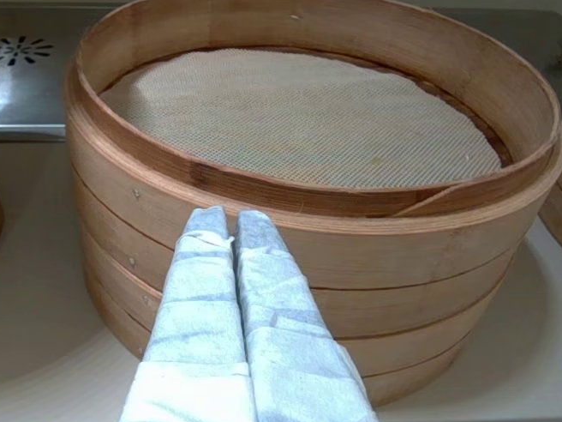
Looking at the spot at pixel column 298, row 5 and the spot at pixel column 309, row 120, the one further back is the spot at pixel column 298, row 5.
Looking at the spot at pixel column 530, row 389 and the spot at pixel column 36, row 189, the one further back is the spot at pixel column 36, row 189.
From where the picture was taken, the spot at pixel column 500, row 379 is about 35.3 centimetres away.
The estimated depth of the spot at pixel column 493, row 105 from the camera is 37.3 centimetres.
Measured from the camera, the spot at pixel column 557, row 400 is 34.8 centimetres away.
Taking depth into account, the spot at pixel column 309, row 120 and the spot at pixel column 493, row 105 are 11.1 centimetres apart.
